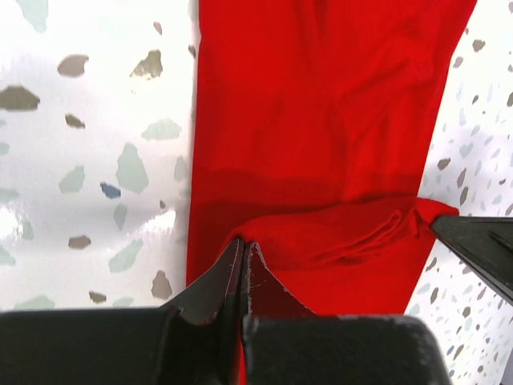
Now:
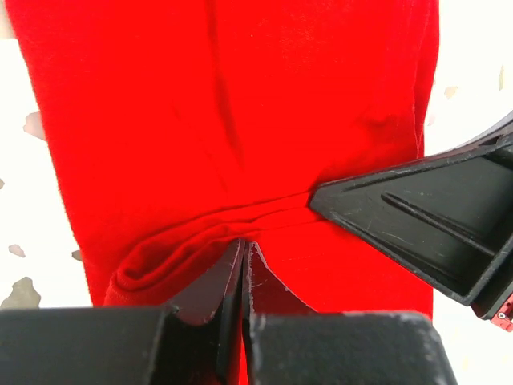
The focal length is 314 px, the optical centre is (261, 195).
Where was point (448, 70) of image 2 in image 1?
[481, 25]
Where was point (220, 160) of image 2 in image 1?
[302, 16]
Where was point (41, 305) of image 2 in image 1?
[161, 75]
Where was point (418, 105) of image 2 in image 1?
[451, 39]
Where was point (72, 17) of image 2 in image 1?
out of view
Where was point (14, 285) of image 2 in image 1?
[150, 51]
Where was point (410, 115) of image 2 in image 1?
[443, 42]
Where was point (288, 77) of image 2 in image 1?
out of view
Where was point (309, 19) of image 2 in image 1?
out of view
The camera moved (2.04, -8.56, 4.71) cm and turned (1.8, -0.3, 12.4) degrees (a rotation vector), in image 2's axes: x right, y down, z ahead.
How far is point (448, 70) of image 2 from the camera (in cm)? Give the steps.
Same point in image 1: (481, 25)
Lens distortion: small
Corrected for the turn = (481, 25) rotated by (-1.8, 0.3, -12.4) degrees = (439, -6)
Disparity in y = -6 - 70 = -76 px
Pixels from centre = -6 - 195 = -201 px
Depth = (focal length * move down - pixels from centre * move ahead) / disparity = (314 * (-8.56) - (-201) * 4.71) / (-76) = (-2687.84 - (-946.71)) / (-76) = -1741.13 / (-76) = 22.9 cm
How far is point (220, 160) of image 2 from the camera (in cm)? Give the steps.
Same point in image 1: (302, 16)
Lens distortion: small
Corrected for the turn = (302, 16) rotated by (-1.8, 0.3, -12.4) degrees = (265, 24)
Disparity in y = 24 - 160 = -136 px
Pixels from centre = 24 - 195 = -171 px
Depth = (focal length * move down - pixels from centre * move ahead) / disparity = (314 * (-8.56) - (-171) * 4.71) / (-136) = (-2687.84 - (-805.41)) / (-136) = -1882.43 / (-136) = 13.8 cm
